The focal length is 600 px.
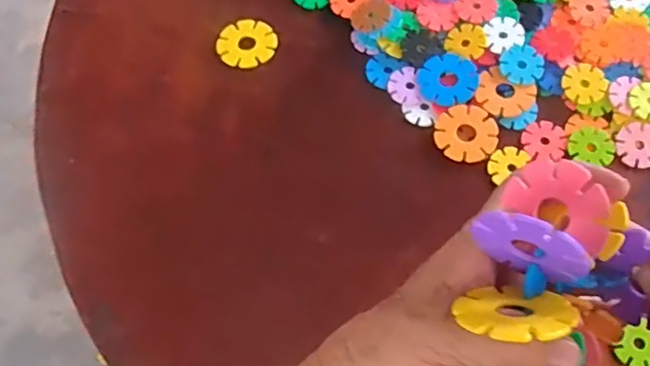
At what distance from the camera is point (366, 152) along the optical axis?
16.54 inches

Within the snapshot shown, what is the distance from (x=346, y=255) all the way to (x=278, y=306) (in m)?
0.053

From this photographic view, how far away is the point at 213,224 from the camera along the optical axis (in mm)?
394

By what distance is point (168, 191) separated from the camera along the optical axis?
40.4 centimetres

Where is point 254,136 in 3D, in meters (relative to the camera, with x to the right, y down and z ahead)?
(-0.047, -0.031, 0.424)

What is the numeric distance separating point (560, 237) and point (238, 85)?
1.002ft

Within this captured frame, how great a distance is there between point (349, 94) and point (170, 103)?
0.125 metres

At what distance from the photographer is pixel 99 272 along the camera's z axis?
1.287 ft

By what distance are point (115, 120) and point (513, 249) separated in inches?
12.32

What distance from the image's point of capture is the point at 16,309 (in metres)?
0.977

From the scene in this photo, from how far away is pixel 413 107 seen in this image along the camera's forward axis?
0.427 metres

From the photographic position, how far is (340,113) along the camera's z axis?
0.432m

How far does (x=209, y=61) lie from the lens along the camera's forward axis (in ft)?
1.537

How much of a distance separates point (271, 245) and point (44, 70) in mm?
222

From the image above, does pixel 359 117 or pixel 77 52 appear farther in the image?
pixel 77 52

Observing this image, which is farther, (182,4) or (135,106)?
(182,4)

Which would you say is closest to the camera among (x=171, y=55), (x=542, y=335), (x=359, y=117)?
(x=542, y=335)

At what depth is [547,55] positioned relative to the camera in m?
0.429

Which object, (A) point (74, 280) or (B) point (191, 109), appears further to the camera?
(B) point (191, 109)

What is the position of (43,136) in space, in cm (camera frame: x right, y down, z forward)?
(-19.0, -3.0, 44.2)

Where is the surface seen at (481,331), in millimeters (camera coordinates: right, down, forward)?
(53, 50, 197)

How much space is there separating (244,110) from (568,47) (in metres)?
0.238

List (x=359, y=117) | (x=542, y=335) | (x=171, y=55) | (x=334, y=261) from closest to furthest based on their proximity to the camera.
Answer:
(x=542, y=335) < (x=334, y=261) < (x=359, y=117) < (x=171, y=55)
